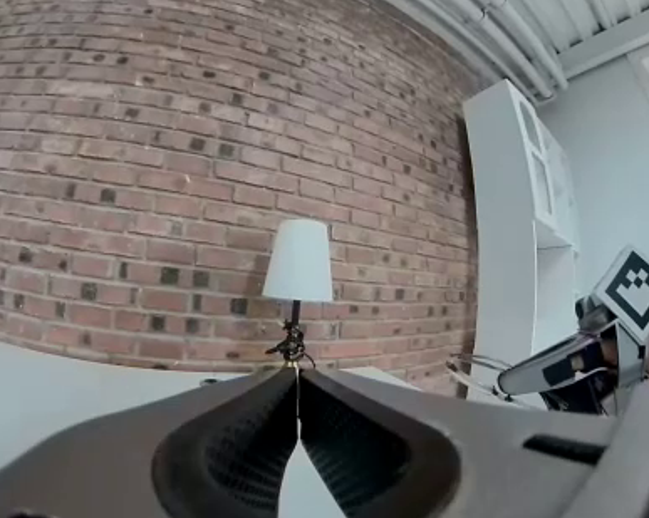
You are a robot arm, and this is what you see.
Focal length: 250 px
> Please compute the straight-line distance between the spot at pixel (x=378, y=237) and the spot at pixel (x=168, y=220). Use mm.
Roughly 619 mm.
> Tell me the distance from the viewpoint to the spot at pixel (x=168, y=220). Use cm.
Roughly 52.8 cm.
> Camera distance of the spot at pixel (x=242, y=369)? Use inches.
Roughly 23.4 in.
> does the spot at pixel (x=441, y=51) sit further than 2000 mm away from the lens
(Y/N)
N.
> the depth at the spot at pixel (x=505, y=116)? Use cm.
Roughly 87.7 cm.
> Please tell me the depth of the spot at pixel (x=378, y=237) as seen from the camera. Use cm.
Roughly 82.2 cm.
